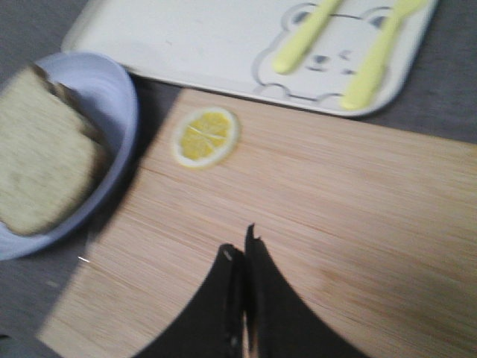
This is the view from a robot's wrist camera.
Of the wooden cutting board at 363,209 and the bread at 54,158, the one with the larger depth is the bread.
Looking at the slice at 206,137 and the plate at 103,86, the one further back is the plate.
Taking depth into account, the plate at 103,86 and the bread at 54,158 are 10 centimetres apart.
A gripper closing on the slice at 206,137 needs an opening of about 6 centimetres.
